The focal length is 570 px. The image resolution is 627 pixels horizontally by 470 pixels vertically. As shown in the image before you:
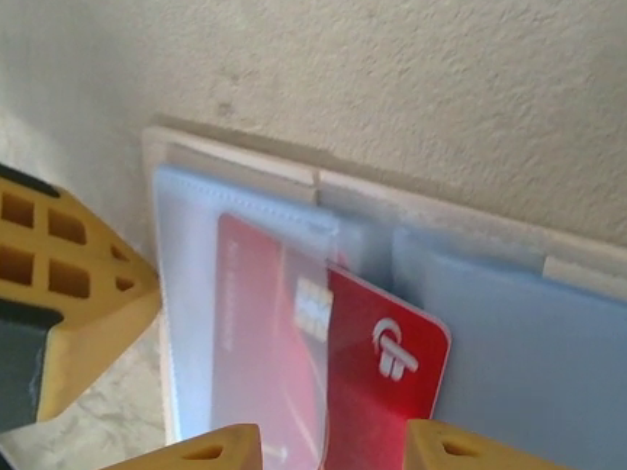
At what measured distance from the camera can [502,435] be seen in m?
0.096

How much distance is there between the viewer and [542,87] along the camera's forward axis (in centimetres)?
7.7

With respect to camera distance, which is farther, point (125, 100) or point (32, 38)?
point (32, 38)

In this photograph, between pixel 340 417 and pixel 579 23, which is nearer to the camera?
pixel 579 23

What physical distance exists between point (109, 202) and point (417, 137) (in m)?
0.109

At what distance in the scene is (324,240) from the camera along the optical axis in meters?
0.106

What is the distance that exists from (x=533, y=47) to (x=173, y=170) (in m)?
0.091

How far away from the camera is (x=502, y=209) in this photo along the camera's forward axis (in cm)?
8.5

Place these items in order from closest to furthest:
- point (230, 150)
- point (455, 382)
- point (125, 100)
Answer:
point (455, 382)
point (230, 150)
point (125, 100)

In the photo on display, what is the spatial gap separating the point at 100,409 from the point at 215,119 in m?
0.150

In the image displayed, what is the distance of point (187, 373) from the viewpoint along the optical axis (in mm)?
151

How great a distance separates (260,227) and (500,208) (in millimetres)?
51

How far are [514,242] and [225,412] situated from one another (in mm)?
89

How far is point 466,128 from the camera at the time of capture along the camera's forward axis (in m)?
0.086

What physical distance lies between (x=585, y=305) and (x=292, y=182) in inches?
2.32

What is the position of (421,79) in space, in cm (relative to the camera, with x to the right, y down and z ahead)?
(1.7, -2.4, 8.9)

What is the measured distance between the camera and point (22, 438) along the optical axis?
32.6 cm

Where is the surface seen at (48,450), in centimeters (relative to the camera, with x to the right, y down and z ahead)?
(-13.6, 11.0, 29.4)

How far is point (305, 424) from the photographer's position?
0.120 meters

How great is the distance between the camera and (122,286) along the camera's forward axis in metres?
0.145

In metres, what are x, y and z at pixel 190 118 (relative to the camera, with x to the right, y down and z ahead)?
(-0.028, -0.027, 0.131)

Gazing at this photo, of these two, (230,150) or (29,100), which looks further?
(29,100)

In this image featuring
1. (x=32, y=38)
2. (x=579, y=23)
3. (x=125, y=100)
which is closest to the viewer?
(x=579, y=23)
